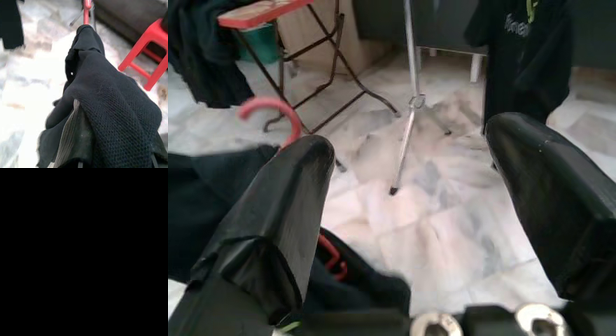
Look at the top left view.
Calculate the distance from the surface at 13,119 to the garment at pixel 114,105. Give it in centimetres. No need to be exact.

The distance is about 92 cm.

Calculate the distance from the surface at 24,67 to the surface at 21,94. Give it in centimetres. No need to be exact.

The distance is about 23 cm.

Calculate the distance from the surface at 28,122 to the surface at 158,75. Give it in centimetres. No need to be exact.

The distance is about 97 cm.

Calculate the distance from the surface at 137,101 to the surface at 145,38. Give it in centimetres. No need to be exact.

The distance is about 110 cm.

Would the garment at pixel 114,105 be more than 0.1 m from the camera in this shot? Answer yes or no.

no

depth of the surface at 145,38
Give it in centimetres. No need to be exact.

I'd say 102 cm.

